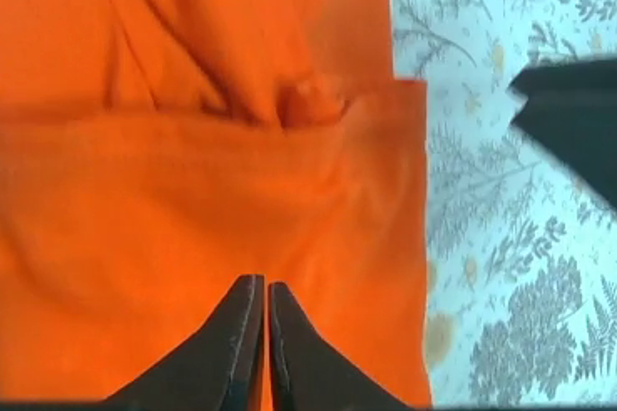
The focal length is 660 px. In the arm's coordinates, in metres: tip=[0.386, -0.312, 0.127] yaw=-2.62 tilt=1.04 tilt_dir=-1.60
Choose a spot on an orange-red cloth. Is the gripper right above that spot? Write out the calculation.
Orange-red cloth: at (178, 116)
Where the gripper would land: (81, 257)
Error right in the image: about 0.032 m
Error up in the image: about 0.047 m
Image right, in the arm's axes = (cos(yaw), sin(yaw)) = (cos(-2.62), sin(-2.62)) = (-0.867, -0.498)
Image up, in the arm's axes = (-sin(yaw), cos(yaw)) = (0.498, -0.867)
Move = error right * image right + error up * image up = 0.032 * (-0.867, -0.498) + 0.047 * (0.498, -0.867) = (-0.004, -0.057) m
Target = tip + move = (0.386, -0.312) + (-0.004, -0.057) = (0.382, -0.369) m
Distance to move = sqrt((-0.004)^2 + (-0.057)^2) = 0.057 m
Lined up (within 0.02 m)? 0.057 >= 0.02, so no
